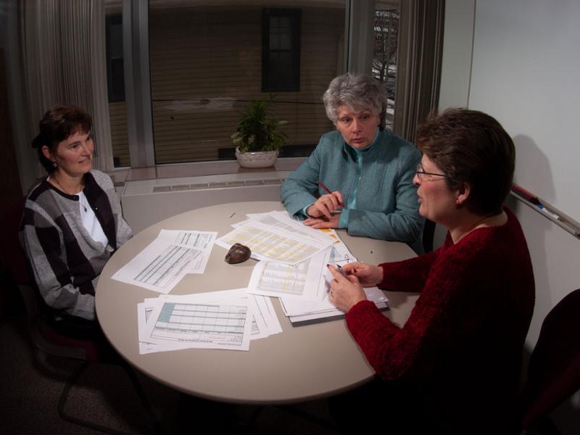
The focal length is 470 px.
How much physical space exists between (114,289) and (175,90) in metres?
2.24

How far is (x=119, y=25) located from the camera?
3.04 m

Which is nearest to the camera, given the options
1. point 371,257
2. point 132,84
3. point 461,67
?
point 371,257

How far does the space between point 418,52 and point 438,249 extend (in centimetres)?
184

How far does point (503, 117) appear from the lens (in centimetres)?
216

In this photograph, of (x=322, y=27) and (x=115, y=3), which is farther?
(x=322, y=27)

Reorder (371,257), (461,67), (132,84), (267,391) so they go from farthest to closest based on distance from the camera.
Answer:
(132,84) → (461,67) → (371,257) → (267,391)

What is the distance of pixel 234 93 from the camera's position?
348 centimetres

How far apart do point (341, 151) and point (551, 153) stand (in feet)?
2.88

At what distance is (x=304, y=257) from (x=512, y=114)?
1167 millimetres

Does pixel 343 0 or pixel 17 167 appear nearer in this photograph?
pixel 17 167

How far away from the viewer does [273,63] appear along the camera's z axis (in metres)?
3.53

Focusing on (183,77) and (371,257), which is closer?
(371,257)

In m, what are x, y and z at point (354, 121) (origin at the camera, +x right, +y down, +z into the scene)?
(0.28, -0.42, 2.05)

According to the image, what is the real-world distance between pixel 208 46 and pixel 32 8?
1.17 m

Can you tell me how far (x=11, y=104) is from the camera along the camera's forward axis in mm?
2771

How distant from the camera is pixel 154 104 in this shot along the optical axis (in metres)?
3.32

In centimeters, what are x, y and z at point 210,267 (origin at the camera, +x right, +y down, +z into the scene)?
(-28, 18, 166)

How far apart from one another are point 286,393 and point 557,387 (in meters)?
0.60

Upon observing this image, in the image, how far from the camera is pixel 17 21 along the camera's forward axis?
2.66 m

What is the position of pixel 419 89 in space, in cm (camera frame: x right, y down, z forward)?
(84, -83, 304)

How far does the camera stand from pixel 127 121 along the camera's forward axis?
3.21m

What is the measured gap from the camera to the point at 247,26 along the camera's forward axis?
134 inches
